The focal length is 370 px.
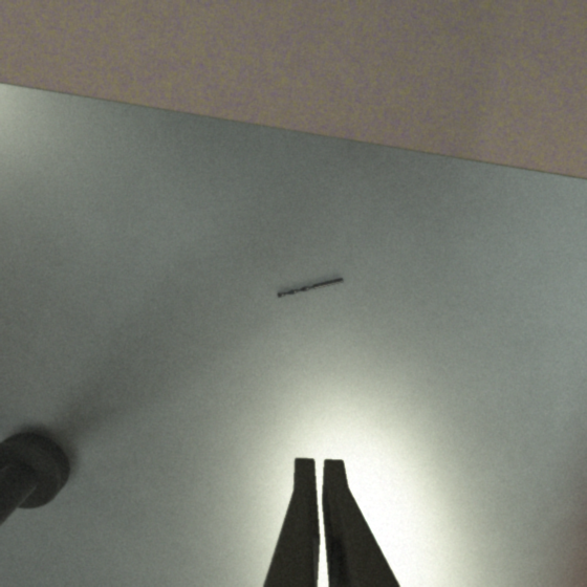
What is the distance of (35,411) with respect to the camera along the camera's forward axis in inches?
16.73

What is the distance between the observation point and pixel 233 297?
399 millimetres

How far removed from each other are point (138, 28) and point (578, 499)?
4.740 ft

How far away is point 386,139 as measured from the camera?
1.138 m

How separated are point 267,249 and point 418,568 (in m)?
0.459

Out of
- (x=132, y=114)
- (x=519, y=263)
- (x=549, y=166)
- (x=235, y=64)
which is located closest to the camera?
(x=132, y=114)

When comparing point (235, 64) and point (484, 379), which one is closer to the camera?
point (484, 379)

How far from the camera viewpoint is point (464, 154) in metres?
1.150

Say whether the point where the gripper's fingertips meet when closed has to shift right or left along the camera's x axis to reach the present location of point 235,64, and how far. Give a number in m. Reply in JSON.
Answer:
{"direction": "left", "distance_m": 0.182}

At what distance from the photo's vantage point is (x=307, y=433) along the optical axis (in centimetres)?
43.5

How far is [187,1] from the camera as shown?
1.053 meters

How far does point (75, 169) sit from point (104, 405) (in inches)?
10.29

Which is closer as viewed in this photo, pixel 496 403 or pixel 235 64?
pixel 496 403

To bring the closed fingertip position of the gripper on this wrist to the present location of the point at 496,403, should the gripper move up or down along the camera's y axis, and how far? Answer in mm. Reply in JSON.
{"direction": "down", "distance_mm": 67}

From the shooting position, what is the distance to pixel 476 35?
1.080 meters

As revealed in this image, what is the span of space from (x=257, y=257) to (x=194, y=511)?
1.077 feet

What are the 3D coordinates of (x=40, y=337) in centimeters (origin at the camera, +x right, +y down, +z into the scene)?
(-28.2, 4.8, 40.6)

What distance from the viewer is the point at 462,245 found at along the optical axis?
390 millimetres

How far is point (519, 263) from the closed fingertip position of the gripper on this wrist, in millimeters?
374

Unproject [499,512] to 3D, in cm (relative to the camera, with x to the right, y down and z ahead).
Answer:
(26.1, 27.6, 46.2)

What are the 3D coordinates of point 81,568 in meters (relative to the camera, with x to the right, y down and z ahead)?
(-0.275, 0.356, 0.472)

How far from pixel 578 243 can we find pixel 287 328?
1.068 feet

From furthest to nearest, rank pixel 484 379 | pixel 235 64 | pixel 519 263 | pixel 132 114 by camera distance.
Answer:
1. pixel 235 64
2. pixel 484 379
3. pixel 519 263
4. pixel 132 114

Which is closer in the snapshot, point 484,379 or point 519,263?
point 519,263

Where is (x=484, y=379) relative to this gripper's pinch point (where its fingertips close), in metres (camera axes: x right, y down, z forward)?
(0.214, 0.038, 0.302)

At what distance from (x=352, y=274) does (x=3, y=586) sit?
604mm

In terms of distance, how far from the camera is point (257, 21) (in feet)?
3.497
